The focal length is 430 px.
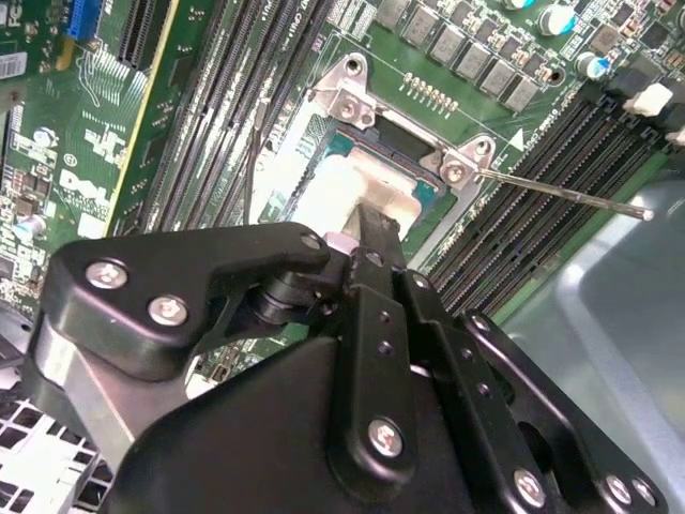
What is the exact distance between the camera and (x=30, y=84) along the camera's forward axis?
156 mm

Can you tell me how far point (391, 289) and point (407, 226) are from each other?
0.188 feet

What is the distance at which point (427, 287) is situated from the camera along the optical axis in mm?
130

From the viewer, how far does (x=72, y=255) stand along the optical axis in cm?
7.0

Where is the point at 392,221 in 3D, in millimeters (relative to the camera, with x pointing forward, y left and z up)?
(160, -19, 12)

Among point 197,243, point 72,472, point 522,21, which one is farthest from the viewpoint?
point 72,472

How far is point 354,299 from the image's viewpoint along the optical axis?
3.84 inches

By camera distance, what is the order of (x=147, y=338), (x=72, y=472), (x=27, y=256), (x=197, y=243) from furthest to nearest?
(x=72, y=472) > (x=27, y=256) > (x=197, y=243) > (x=147, y=338)

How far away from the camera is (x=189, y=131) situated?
160 mm

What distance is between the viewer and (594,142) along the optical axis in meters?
0.153

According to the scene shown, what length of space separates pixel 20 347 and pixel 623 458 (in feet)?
0.905

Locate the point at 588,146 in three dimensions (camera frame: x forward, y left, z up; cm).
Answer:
(15.3, -9.0, 3.9)

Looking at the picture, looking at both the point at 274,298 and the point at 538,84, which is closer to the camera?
the point at 274,298

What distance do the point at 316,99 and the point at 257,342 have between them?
0.126 meters

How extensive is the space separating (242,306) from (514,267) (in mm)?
124

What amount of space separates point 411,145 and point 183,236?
0.323 feet

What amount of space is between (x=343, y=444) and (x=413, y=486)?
0.049 ft

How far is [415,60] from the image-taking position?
14.5 cm

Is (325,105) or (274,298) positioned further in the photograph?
(325,105)

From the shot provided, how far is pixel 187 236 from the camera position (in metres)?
0.091

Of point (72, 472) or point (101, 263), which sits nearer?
point (101, 263)

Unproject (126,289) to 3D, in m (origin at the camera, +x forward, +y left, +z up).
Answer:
(0.070, 0.035, -0.006)

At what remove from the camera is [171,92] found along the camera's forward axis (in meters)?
0.139
